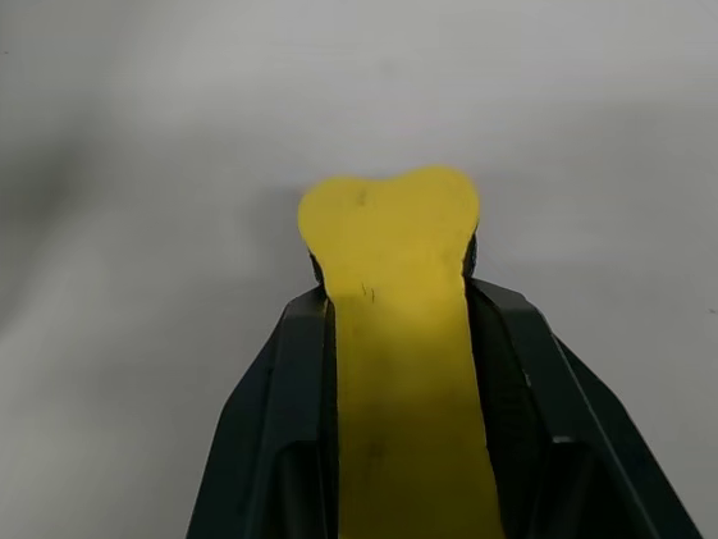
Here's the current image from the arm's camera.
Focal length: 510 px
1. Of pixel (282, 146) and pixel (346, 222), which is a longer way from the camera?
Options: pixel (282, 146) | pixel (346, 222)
pixel (282, 146)
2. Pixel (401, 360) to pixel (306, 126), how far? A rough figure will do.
3 inches
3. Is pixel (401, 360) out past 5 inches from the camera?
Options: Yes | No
No
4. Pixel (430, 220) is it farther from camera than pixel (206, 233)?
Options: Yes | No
No
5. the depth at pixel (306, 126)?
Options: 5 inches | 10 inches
5 inches
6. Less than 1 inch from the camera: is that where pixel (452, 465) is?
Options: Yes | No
No
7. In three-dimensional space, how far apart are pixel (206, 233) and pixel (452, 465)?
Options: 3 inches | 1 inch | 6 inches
3 inches
